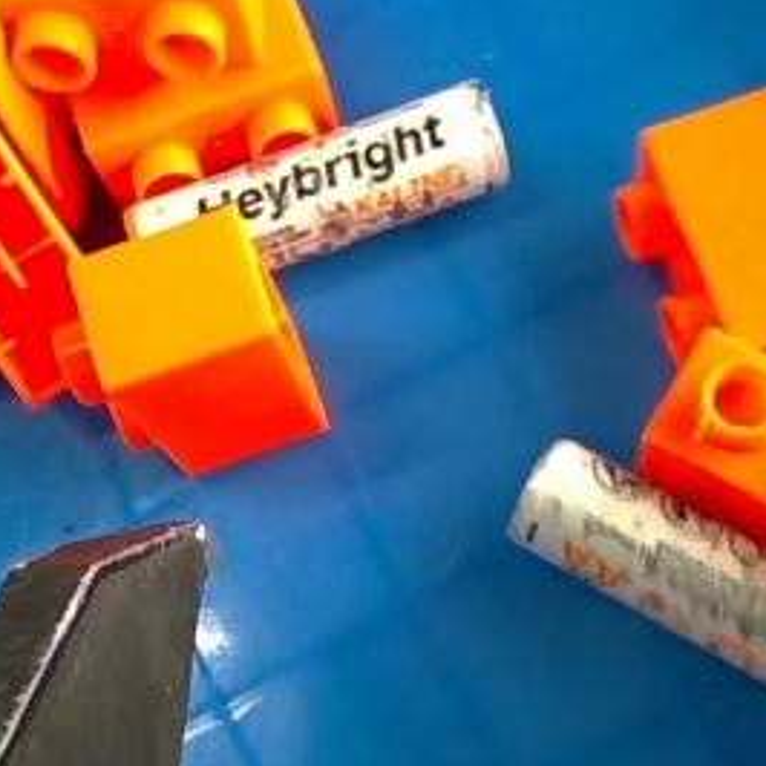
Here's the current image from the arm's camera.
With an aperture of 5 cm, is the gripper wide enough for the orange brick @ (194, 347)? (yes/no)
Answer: yes
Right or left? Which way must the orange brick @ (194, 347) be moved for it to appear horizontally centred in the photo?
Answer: right
